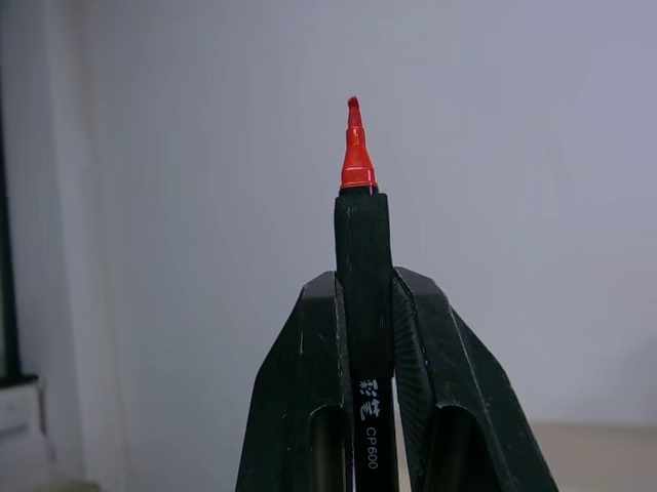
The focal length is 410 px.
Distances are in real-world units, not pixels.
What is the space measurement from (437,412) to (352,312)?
0.114 ft

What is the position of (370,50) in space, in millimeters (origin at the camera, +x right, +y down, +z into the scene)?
(77, -377, 767)

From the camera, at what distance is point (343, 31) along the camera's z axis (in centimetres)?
78.6

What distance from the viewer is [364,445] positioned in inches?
3.35

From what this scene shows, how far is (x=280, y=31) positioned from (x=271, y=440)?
92.7cm

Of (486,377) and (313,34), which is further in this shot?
(313,34)

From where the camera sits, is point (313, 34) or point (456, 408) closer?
point (456, 408)

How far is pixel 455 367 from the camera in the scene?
6.4 cm

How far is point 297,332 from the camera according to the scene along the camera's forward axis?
0.245 ft

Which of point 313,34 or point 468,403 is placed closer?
point 468,403

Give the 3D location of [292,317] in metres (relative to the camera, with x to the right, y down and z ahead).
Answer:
(-0.007, 0.014, 0.080)

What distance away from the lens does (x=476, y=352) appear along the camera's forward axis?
0.068 meters

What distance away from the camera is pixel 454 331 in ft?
0.230

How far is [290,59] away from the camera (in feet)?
2.738

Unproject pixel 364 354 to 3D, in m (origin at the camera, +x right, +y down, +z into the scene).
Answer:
(0.008, 0.023, 0.087)

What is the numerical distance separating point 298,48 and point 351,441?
0.882 m

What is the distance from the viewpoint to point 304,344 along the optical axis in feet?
0.232

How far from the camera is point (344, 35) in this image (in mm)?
785

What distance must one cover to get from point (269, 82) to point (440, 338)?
887mm

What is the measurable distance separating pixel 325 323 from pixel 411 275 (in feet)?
0.084
